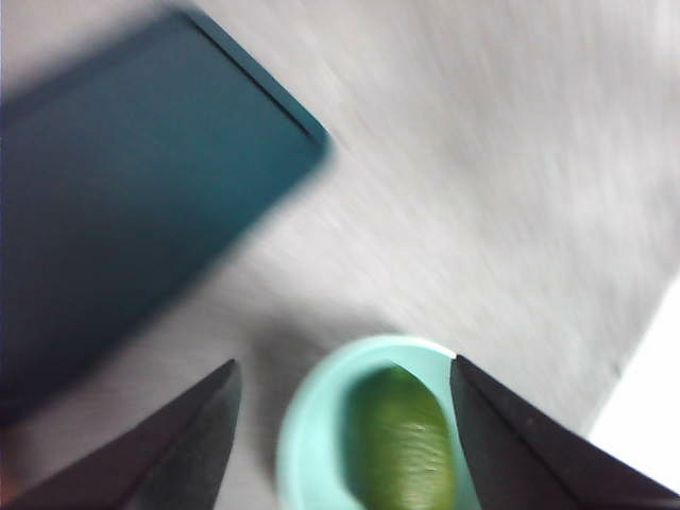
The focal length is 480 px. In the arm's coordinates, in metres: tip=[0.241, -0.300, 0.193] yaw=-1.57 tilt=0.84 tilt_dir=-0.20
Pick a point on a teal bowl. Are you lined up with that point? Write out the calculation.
Teal bowl: pixel (317, 477)
Spot straight below the gripper: (286, 440)
Offset right in the image ≈ 0.018 m
Offset up in the image ≈ -0.019 m
Image right, in the arm's axes = (cos(yaw), sin(yaw)) = (cos(-1.57), sin(-1.57)) = (0.001, -1.000)
Image up, in the arm's axes = (-sin(yaw), cos(yaw)) = (1.000, 0.001)
Move = offset right · image right + offset up · image up = 0.018 · (0.001, -1.000) + (-0.019) · (1.000, 0.001) = (-0.019, -0.018) m
New position = tip + move = (0.241, -0.300) + (-0.019, -0.018) = (0.222, -0.318) m
Distance to move = √((-0.019)² + (-0.018)²) = 0.026 m
Lined up (within 0.02 m)? 0.026 ≥ 0.02, so no
